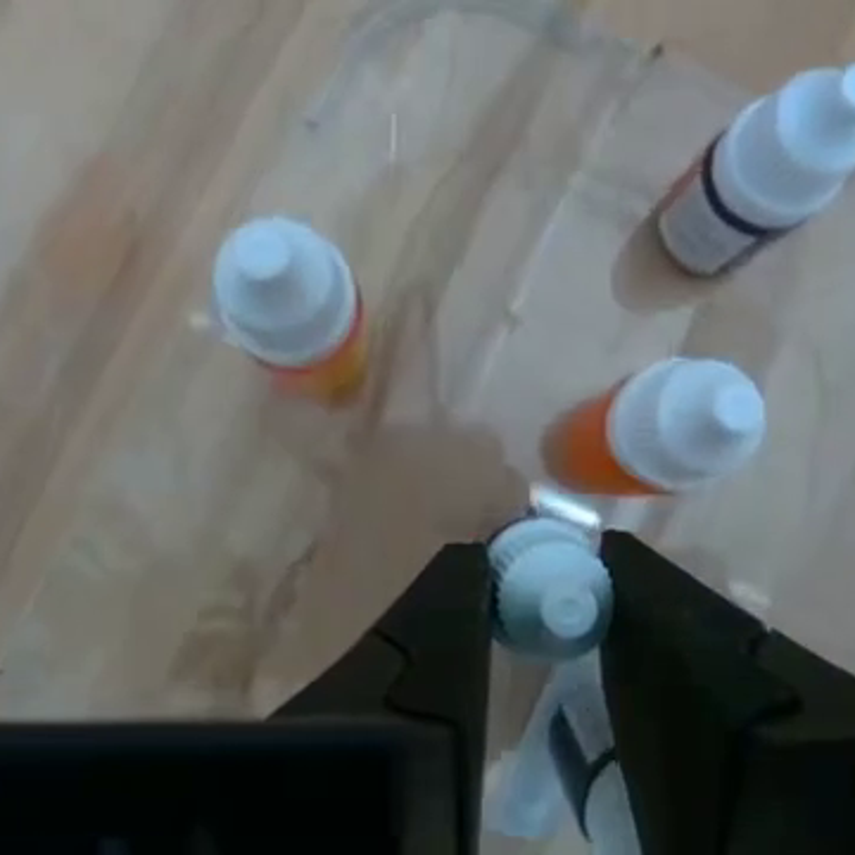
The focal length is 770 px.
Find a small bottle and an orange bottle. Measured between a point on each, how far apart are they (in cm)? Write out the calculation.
Small bottle: pixel (765, 176), depth ≈ 10.3 cm
Orange bottle: pixel (666, 431), depth ≈ 9.1 cm
Gap in the image plane ≈ 3.8 cm
Depth gap = 10.3 − 9.1 = 1.2 cm
Distance = √(gap in the image plane² + depth gap²) = √(3.8² + 1.2²) = 4.0 cm
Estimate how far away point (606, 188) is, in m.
0.140
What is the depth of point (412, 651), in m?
0.068
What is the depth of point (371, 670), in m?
0.065
